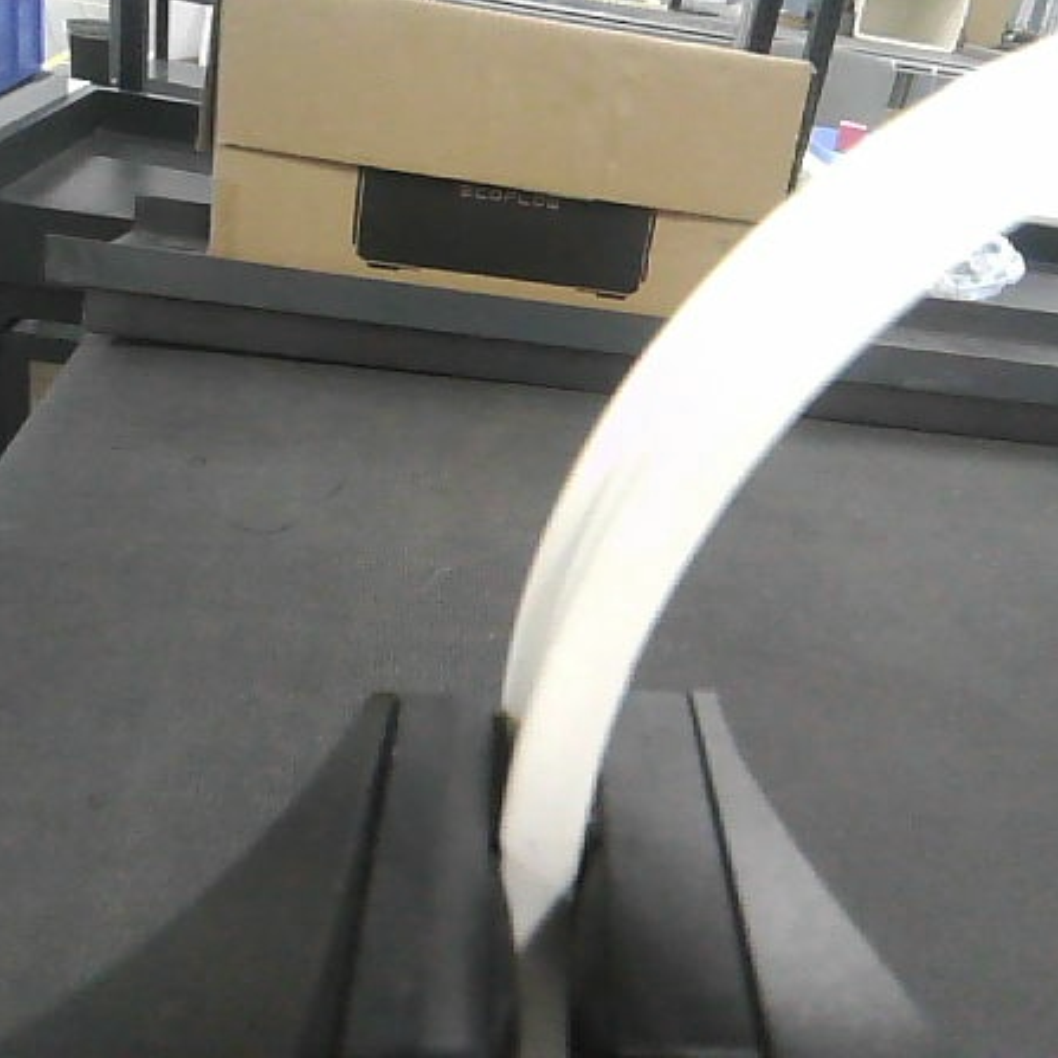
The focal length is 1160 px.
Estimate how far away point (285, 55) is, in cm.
86.5
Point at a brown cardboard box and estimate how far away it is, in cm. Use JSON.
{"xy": [481, 152], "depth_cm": 90.4}
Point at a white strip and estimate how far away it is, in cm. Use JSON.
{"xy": [848, 252], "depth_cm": 8.7}
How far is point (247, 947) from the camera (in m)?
0.072
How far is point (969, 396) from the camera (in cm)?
100.3
